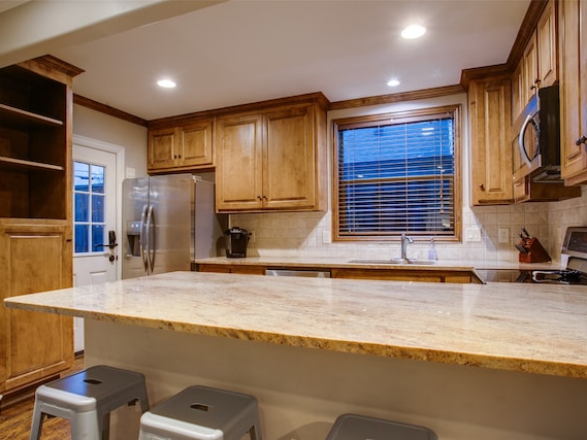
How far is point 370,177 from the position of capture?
11.5 ft

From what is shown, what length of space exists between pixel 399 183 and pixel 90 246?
9.76 ft

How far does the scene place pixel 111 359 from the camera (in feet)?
5.02

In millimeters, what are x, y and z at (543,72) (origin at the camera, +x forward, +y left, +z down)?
(1921, -1347, -796)

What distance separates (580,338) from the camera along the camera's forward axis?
0.74m

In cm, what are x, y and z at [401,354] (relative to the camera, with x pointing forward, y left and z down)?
(71, -21, 27)

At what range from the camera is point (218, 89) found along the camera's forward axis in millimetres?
3163

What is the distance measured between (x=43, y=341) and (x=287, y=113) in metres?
2.64

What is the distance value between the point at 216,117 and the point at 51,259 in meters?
1.96

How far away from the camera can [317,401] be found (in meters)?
1.13

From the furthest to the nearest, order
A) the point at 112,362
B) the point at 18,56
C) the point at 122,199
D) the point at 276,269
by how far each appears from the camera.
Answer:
1. the point at 122,199
2. the point at 276,269
3. the point at 18,56
4. the point at 112,362

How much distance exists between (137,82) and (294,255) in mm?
2091

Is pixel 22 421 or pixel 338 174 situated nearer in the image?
pixel 22 421

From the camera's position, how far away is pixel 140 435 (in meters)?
1.04

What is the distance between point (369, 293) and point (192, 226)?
2.39 meters

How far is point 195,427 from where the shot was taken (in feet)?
3.23

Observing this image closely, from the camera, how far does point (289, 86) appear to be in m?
3.11

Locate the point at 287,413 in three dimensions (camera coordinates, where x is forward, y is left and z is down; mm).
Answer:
(1174, 20, 630)

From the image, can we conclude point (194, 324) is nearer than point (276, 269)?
Yes

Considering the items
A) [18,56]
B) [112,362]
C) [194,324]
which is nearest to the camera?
[194,324]

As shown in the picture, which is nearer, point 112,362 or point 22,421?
point 112,362

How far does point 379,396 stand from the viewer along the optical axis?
105cm

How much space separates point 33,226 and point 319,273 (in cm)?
208
